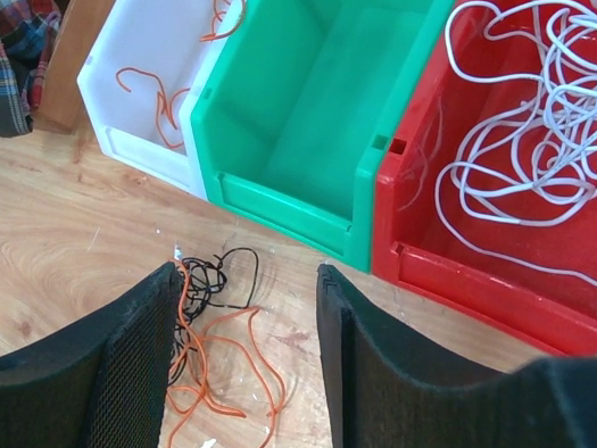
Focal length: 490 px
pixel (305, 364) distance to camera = 0.299 m
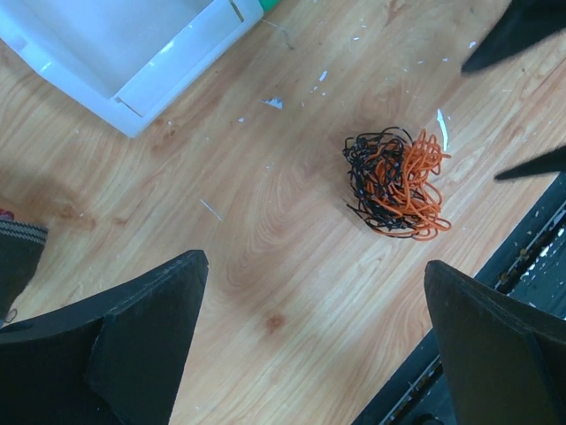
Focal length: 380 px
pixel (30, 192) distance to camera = 0.284 m
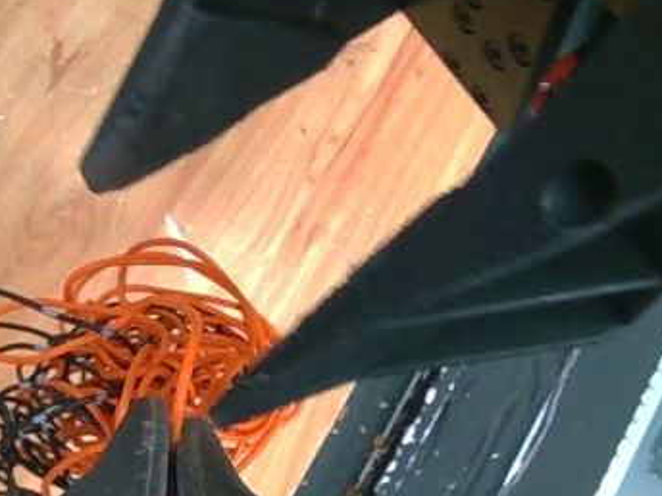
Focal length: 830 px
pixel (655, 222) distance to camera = 0.139 m
